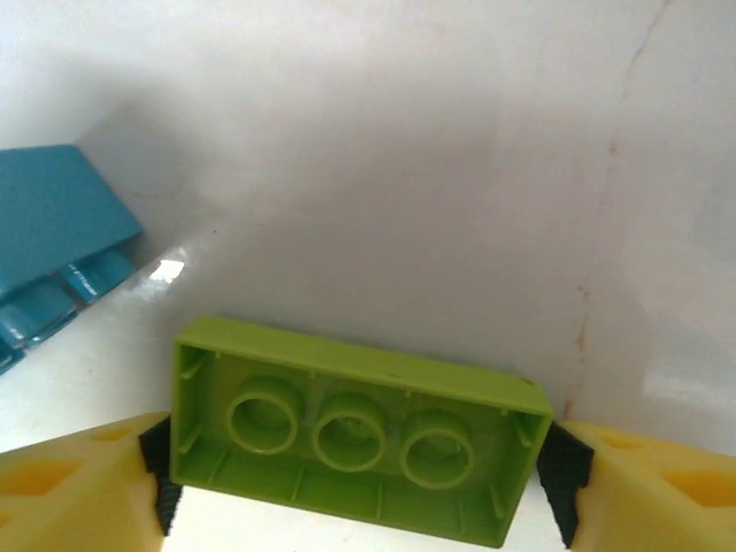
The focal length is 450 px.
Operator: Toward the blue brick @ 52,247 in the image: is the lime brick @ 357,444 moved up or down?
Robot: up
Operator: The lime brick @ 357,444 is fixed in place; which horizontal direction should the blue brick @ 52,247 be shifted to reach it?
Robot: right
